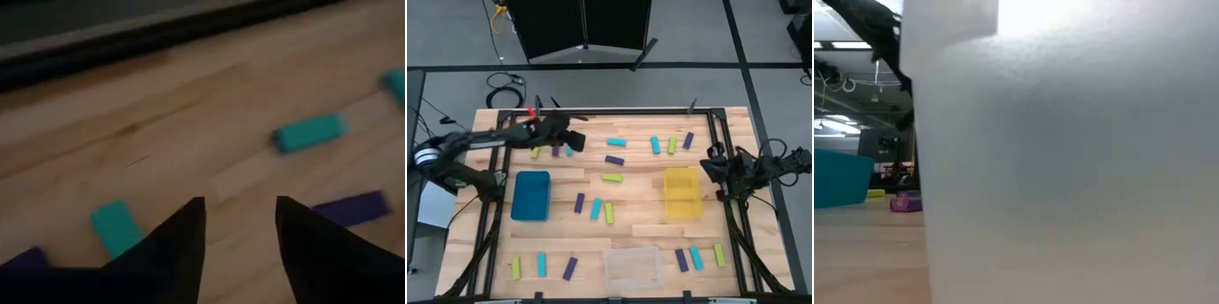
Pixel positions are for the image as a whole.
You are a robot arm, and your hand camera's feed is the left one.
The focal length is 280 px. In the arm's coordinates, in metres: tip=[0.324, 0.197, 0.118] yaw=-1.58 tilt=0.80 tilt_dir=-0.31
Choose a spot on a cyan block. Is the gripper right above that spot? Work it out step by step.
Cyan block: at (114, 229)
Going straight down, the gripper lands at: (183, 244)
Error right in the picture ≈ -0.050 m
Error up in the picture ≈ 0.008 m
Picture right, in the arm's axes = (cos(yaw), sin(yaw)) = (cos(-1.58), sin(-1.58)) = (-0.009, -1.000)
Picture up, in the arm's axes = (-sin(yaw), cos(yaw)) = (1.000, -0.009)
Move = error right × picture right + error up × picture up = -0.050 × (-0.009, -1.000) + 0.008 × (1.000, -0.009) = (0.008, 0.050) m
Target = tip + move = (0.324, 0.197) + (0.008, 0.050) = (0.332, 0.247) m
Length of the move = √(0.008² + 0.050²) = 0.051 m
Lined up (within 0.02 m)? 0.051 ≥ 0.02, so no
